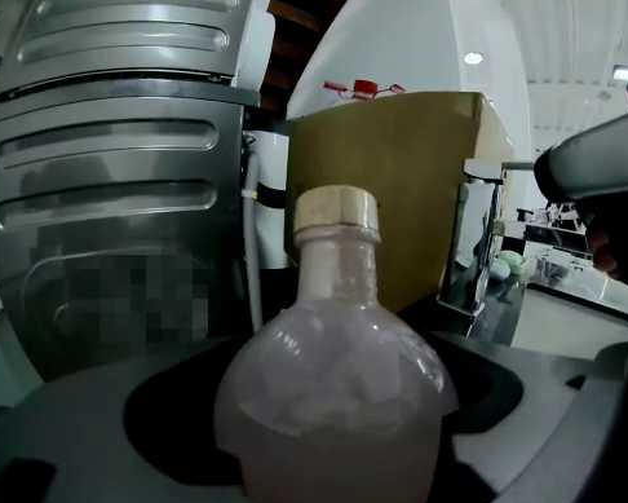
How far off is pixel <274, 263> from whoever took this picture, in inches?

Approx. 41 in

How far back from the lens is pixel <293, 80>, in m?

Approx. 1.38 m

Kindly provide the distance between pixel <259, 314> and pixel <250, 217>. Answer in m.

Approx. 0.21 m

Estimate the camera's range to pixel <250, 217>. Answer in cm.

Approx. 34 cm

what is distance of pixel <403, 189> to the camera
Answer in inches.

Approx. 11 in

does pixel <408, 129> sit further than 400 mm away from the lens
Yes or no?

No

